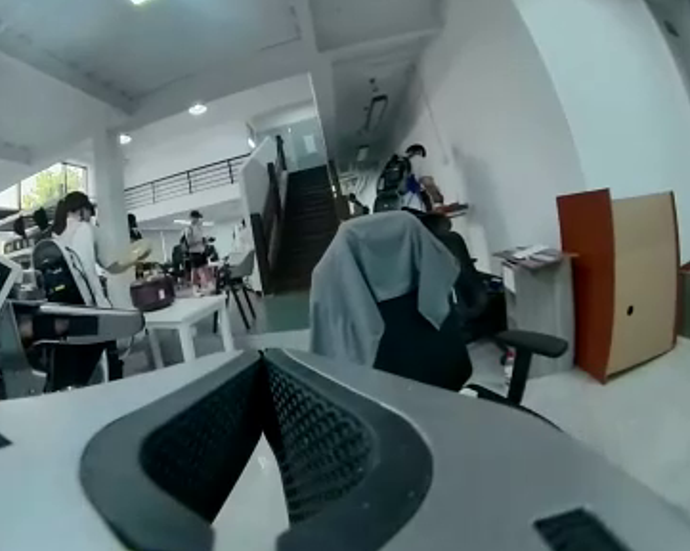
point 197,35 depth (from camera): 159.4 cm
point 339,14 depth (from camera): 186.5 cm
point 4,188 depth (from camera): 231.7 cm
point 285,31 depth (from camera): 191.2 cm
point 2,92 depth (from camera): 104.2 cm
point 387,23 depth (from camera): 213.5 cm
